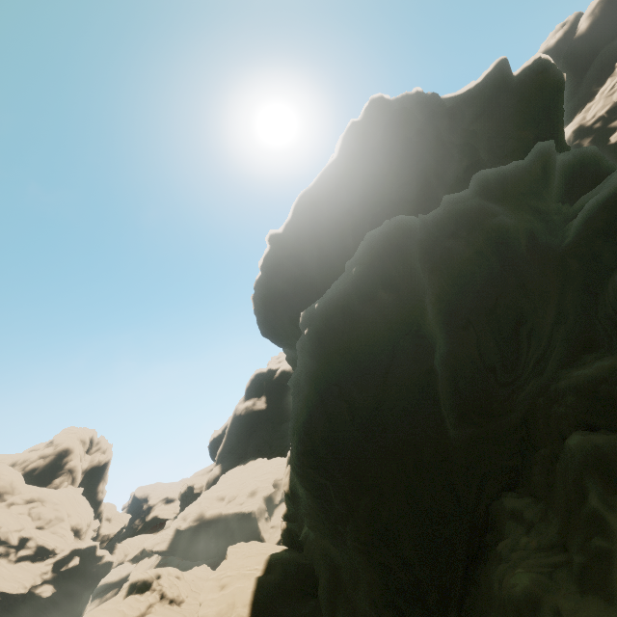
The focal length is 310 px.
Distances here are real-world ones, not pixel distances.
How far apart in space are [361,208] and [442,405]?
2394 centimetres

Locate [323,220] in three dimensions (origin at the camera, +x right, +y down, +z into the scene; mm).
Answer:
(1745, -10303, 36031)

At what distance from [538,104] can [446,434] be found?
4281 centimetres

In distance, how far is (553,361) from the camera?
1373cm

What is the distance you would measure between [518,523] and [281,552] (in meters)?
21.6

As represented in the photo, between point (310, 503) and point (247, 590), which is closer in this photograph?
point (310, 503)

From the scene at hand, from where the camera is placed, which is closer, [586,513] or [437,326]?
[586,513]

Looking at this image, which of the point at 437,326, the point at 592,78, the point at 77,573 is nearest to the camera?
the point at 437,326

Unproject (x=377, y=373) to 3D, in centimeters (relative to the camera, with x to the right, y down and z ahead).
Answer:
(345, 326, 1545)

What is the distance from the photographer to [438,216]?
15.6 m

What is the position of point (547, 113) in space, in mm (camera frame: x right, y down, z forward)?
(28400, -23236, 36719)

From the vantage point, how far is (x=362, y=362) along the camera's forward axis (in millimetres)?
15195

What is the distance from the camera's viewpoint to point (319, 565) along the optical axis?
74.5 feet

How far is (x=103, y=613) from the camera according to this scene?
33.4 m

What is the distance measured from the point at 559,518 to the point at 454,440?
13.1ft

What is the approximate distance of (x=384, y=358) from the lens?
50.9 ft

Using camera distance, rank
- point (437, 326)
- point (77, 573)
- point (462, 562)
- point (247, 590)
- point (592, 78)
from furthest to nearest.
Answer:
1. point (592, 78)
2. point (77, 573)
3. point (247, 590)
4. point (462, 562)
5. point (437, 326)

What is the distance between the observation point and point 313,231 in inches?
1484

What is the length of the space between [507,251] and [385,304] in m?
5.76

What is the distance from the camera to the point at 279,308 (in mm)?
43406

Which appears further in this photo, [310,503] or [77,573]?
[77,573]

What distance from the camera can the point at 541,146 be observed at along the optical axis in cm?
1866

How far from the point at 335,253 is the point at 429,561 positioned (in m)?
29.0
